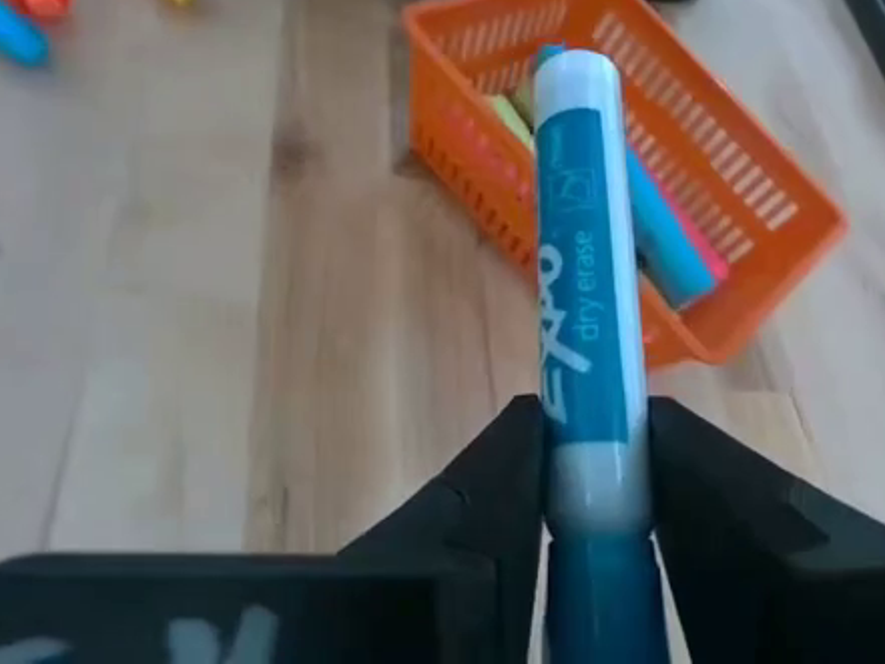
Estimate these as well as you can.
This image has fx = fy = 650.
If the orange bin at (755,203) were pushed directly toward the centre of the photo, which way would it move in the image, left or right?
left
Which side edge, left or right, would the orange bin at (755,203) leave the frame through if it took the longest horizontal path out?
left
